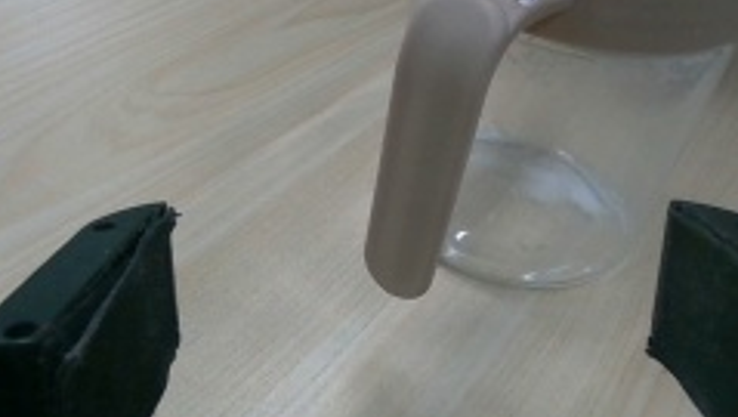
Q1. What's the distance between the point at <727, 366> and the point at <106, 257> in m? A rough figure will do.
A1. about 0.08 metres

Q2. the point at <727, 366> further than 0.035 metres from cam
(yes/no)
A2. yes

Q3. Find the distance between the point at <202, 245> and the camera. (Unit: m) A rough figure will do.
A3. about 0.19 metres

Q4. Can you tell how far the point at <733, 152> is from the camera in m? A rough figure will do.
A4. about 0.25 metres

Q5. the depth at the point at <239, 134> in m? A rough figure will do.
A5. about 0.23 metres

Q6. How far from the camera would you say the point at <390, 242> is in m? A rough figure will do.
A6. about 0.14 metres

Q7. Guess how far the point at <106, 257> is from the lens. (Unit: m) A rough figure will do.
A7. about 0.08 metres

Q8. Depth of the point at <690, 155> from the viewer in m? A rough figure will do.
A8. about 0.25 metres

